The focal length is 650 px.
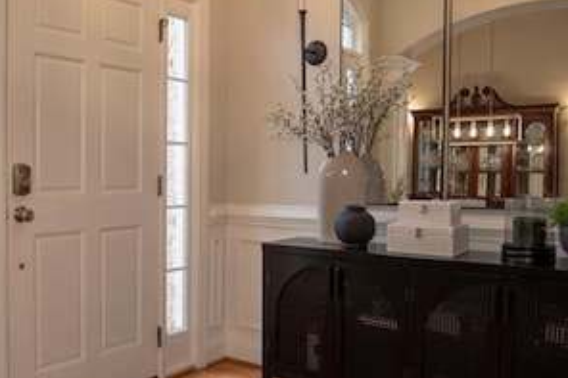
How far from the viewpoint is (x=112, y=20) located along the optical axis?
322 cm

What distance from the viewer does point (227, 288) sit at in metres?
4.06

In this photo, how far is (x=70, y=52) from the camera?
2998 mm

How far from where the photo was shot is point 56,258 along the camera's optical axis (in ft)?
9.72

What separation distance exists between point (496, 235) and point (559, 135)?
519 mm

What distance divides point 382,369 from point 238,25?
2.17 metres

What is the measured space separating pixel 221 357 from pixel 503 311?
71.9 inches

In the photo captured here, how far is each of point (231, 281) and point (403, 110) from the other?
147cm

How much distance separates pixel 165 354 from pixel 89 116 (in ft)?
4.66

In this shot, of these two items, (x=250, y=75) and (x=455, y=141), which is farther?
(x=250, y=75)

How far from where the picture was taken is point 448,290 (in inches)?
115

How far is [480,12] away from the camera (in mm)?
3295

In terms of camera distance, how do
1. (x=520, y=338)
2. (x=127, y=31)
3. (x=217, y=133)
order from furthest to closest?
(x=217, y=133)
(x=127, y=31)
(x=520, y=338)

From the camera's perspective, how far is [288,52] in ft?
12.6

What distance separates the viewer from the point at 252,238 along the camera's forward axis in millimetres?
3972

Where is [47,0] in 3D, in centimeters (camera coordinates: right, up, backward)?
(-109, 87, -288)

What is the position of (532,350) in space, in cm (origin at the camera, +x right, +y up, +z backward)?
(96, -64, -278)

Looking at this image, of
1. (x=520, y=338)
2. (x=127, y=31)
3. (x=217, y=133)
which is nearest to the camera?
(x=520, y=338)

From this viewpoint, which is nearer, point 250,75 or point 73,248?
point 73,248

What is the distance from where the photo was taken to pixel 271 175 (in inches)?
154

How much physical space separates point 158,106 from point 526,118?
1799 mm

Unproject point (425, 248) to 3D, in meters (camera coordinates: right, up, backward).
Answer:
(0.61, -0.27, -3.05)

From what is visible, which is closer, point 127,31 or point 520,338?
point 520,338
